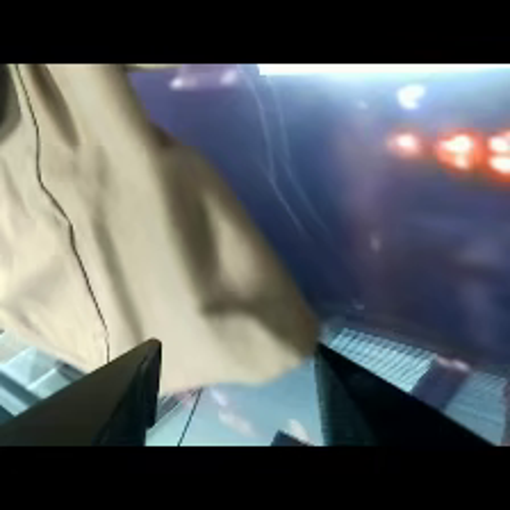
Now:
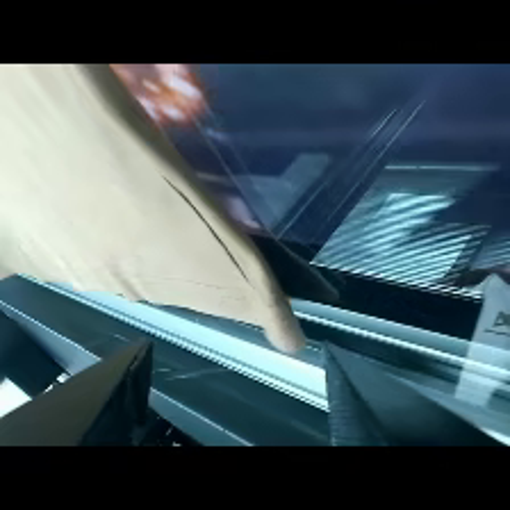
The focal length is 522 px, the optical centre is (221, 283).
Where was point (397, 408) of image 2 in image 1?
on the gripper
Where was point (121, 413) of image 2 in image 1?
on the gripper
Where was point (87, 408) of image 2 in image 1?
on the gripper
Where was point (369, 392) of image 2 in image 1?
on the gripper
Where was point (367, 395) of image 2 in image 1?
on the gripper
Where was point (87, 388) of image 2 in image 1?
on the gripper
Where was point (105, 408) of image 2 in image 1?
on the gripper
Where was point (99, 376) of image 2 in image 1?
on the gripper
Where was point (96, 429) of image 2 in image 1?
on the gripper
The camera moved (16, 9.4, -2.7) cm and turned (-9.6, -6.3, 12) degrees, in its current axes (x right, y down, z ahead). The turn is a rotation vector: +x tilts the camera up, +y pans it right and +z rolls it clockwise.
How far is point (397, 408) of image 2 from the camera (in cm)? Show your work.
Match in image 1: it moves with the camera, so can't triangulate
Estimated depth ≈ 11.4 cm
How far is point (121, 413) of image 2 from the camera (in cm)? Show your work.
Match in image 1: it moves with the camera, so can't triangulate
Estimated depth ≈ 13.8 cm
